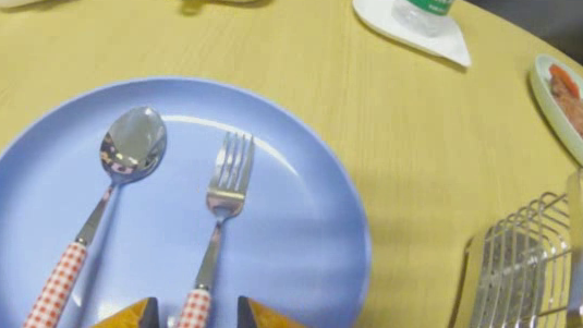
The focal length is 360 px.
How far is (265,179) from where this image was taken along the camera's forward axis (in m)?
0.211

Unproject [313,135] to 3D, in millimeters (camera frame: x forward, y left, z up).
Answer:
(211, -13, 19)

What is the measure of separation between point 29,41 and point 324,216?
1.032 ft

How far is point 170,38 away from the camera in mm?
282

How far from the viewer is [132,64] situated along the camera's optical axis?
0.843 feet

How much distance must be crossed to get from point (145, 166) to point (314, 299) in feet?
0.420

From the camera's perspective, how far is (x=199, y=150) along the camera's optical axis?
212 mm

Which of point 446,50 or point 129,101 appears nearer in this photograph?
point 129,101

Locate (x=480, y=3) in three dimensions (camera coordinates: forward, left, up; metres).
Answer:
(0.523, -0.366, 0.322)

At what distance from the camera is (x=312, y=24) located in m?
0.331

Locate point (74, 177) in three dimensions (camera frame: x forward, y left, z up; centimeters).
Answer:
(18.0, 12.5, -0.9)

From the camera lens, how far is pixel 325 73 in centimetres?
29.1

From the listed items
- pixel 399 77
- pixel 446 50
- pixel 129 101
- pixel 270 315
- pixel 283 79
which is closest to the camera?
pixel 270 315

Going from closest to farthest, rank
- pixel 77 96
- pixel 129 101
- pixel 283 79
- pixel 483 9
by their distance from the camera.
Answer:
1. pixel 77 96
2. pixel 129 101
3. pixel 283 79
4. pixel 483 9

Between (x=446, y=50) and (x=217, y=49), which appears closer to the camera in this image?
(x=217, y=49)

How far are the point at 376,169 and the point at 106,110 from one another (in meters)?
0.186

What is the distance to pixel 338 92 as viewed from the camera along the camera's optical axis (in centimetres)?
28.2

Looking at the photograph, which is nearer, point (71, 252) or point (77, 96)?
point (71, 252)

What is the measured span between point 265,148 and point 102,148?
0.328 ft

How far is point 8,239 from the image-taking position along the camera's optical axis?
14.3 cm

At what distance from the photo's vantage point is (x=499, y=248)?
0.623 feet

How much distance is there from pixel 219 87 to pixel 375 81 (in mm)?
147

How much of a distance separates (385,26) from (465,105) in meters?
0.127
